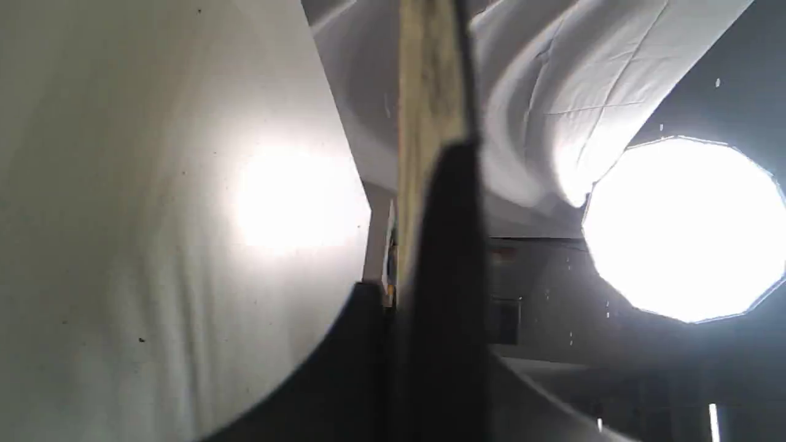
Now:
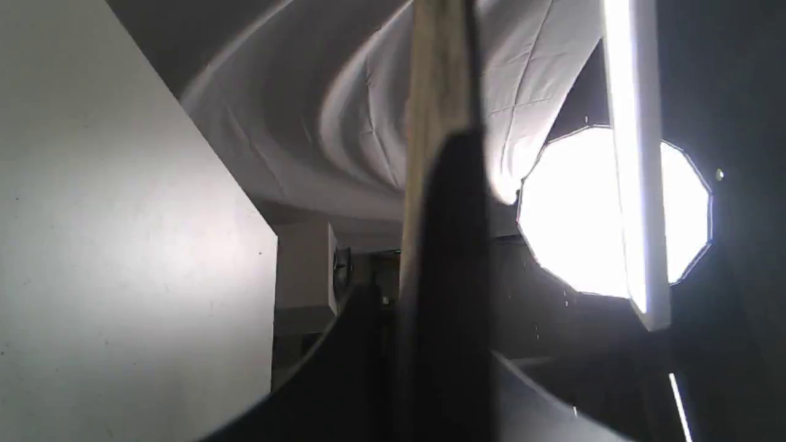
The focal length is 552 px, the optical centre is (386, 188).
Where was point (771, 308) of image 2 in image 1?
out of view
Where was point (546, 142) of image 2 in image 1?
[627, 147]
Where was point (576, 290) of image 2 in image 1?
[632, 304]
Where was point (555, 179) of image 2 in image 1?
[628, 187]
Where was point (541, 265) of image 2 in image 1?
[600, 272]
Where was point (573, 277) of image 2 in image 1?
[632, 289]
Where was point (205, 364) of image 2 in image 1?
[313, 329]
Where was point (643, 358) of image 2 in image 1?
[684, 381]
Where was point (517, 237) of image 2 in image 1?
[579, 241]
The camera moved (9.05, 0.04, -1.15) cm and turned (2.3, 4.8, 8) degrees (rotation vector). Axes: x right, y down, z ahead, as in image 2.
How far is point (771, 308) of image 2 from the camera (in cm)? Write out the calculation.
In image 1: out of view, so can't triangulate
Depth: about 363.9 cm
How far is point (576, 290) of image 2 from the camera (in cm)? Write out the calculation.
In image 1: (632, 304)
Lens distortion: small
With the camera's turn undone = (632, 304) rotated by (-2.3, -4.8, -8) degrees = (595, 291)
Shift in x = 595 - 576 = 19 px
Pixels from centre = 595 - 386 = 209 px
Depth = (focal length * move right - pixels from centre * move ahead) / shift = (552 * 9.05 - 209 * (-1.15)) / 19 = (4995.6 - (-240.35)) / 19 = 5235.95 / 19 = 275.6 cm
